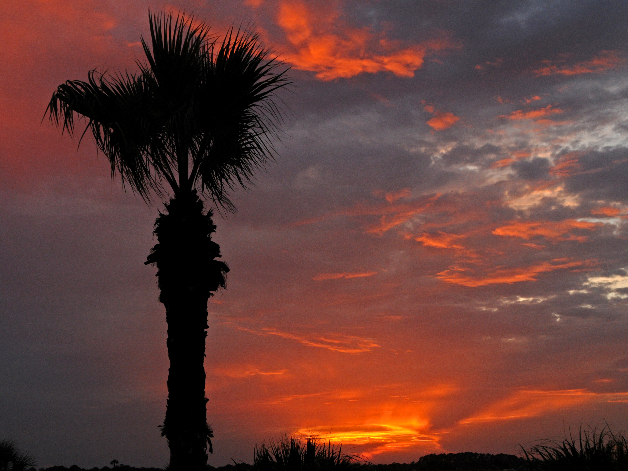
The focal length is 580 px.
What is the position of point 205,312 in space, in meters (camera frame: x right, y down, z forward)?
(-2.16, 1.53, 11.57)

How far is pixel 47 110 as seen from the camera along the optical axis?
1302 centimetres

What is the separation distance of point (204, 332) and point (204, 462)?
95.7 inches

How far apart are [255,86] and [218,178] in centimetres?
243

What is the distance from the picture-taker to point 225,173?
45.5 ft

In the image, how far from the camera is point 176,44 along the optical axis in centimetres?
1217

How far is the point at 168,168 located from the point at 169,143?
537 millimetres

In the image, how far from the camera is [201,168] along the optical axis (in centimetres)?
1307

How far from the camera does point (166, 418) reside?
11.1 metres

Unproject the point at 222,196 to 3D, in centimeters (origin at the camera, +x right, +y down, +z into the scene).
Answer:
(-221, -96, 1413)

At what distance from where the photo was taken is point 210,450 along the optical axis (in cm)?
1118

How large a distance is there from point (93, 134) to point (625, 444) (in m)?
11.9

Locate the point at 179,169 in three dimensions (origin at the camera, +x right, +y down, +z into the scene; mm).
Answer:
(-2863, -1402, 12414)

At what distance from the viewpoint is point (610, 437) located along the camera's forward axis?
9208mm

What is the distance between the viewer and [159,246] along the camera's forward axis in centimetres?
1189

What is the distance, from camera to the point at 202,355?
11376mm

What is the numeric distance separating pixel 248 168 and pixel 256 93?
1928 mm

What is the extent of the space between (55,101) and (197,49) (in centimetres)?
350
